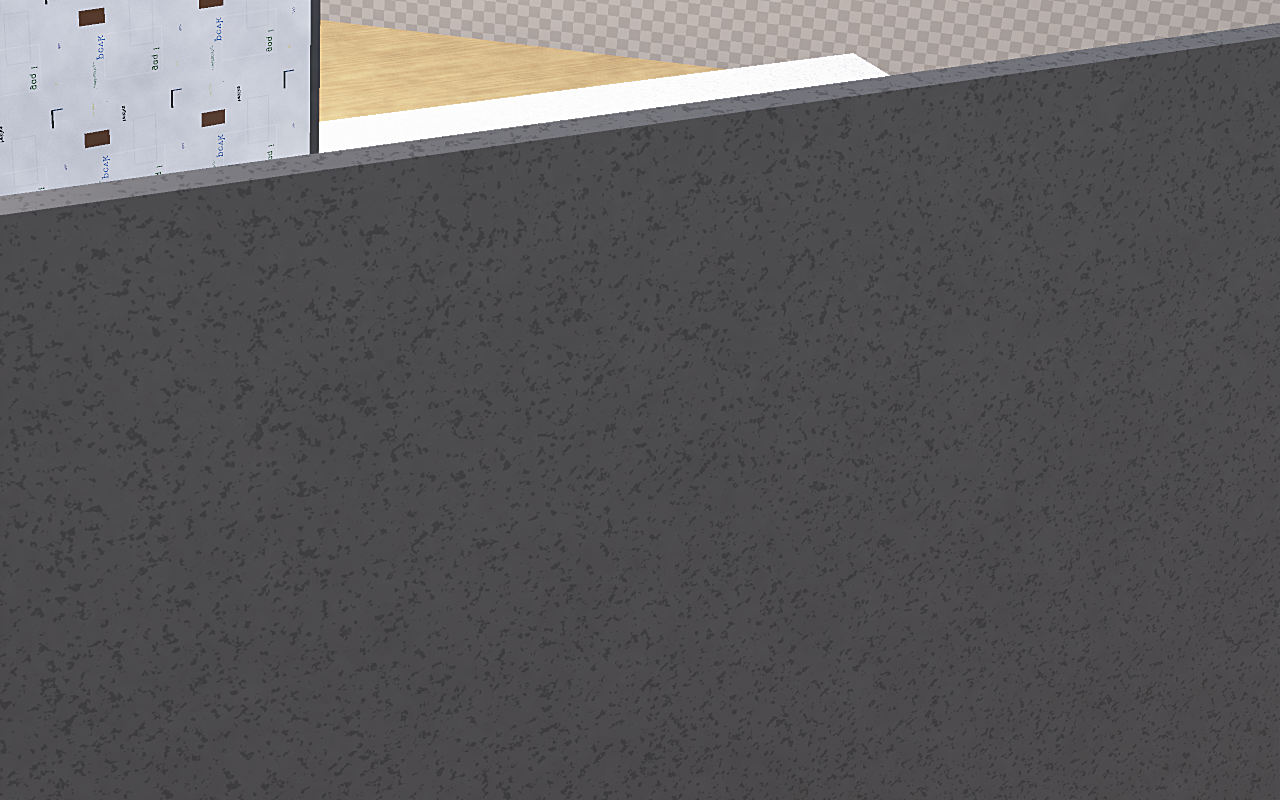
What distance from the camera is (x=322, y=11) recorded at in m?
4.886

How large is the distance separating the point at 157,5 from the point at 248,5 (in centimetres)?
7.5

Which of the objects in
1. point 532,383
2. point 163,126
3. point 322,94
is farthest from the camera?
point 322,94

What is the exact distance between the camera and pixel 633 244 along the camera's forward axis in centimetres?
117.1

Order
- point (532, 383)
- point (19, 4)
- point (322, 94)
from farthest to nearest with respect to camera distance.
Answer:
point (322, 94) > point (19, 4) > point (532, 383)

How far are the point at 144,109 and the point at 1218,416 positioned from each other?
0.817 m

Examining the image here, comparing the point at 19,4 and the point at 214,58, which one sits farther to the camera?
the point at 214,58

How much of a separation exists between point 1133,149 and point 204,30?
724 mm

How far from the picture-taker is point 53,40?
159.7 centimetres

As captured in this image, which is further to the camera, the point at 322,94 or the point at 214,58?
the point at 322,94

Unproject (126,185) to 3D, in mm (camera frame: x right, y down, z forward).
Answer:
(-238, -99, 1024)

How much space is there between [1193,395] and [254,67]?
75.3 centimetres

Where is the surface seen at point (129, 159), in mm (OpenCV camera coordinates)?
(-388, -183, 1678)

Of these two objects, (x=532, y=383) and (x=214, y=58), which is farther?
(x=214, y=58)

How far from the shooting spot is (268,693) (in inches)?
46.82

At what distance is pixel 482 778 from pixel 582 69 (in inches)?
140.87

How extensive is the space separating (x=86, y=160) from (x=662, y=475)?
62.5 cm

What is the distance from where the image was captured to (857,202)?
1.236 m

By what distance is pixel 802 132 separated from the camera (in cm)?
119.2

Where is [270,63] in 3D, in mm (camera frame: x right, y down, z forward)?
(-287, -261, 1715)

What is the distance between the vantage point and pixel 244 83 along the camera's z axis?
170.8cm

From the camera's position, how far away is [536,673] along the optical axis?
1.281 metres

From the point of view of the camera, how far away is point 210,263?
1.050 m
